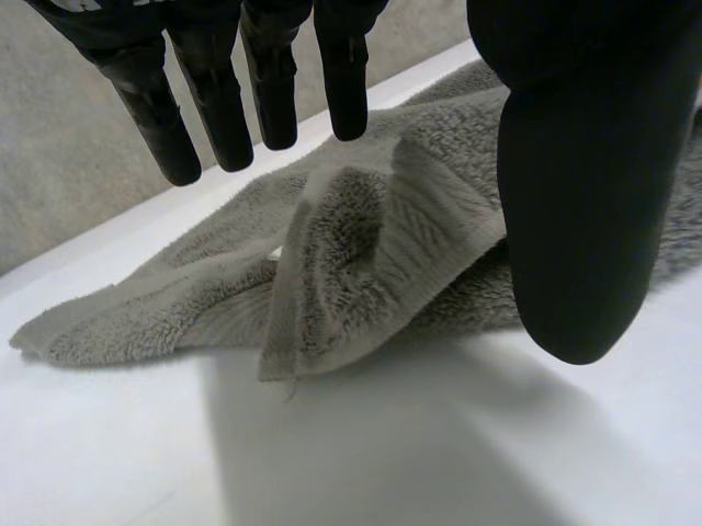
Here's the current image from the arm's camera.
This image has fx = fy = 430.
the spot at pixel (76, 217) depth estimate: 57.4 centimetres
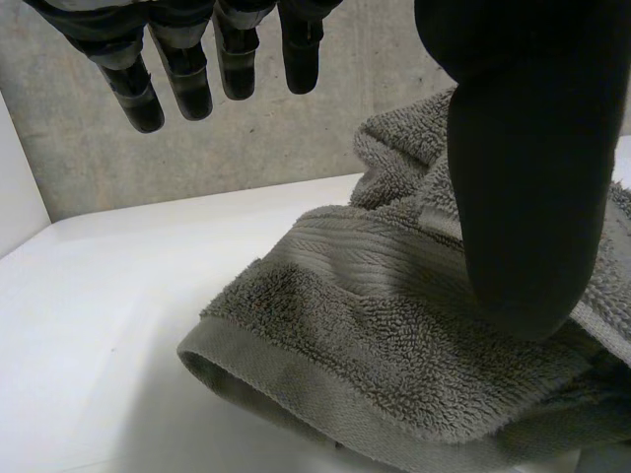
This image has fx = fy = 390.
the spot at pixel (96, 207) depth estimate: 66.0 centimetres
